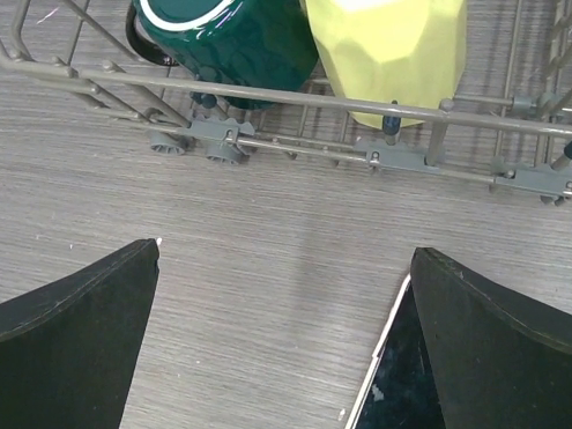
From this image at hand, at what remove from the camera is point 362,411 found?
30.1cm

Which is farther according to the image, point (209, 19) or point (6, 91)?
point (6, 91)

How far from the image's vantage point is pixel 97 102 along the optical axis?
26.8cm

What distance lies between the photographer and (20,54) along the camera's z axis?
0.212 metres

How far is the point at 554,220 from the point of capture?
295 millimetres

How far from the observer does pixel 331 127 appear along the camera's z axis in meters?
0.336

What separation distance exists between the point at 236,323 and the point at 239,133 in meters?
0.145

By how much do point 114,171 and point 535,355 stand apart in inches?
13.98

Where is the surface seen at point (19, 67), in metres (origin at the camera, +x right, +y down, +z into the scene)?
(-0.127, -0.070, 0.212)

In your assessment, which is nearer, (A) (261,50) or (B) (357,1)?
(B) (357,1)

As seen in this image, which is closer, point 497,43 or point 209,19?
point 209,19

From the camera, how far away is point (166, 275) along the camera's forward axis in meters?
0.353

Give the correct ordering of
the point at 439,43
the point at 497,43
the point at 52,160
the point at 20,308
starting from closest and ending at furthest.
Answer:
the point at 20,308 < the point at 439,43 < the point at 497,43 < the point at 52,160

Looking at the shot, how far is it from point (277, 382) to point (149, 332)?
106mm

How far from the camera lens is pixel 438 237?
1.019 feet

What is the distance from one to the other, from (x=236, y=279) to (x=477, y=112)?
211 millimetres

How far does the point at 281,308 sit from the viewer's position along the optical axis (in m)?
0.330

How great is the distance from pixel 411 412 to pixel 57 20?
43.4cm

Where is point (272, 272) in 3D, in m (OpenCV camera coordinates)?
(-0.010, 0.042, 0.334)

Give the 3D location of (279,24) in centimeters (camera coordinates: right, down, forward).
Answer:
(-0.4, -10.5, 24.8)

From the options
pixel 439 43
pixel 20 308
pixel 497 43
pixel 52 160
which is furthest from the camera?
pixel 52 160

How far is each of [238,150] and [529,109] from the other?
193 mm

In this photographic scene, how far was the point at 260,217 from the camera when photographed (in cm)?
34.1
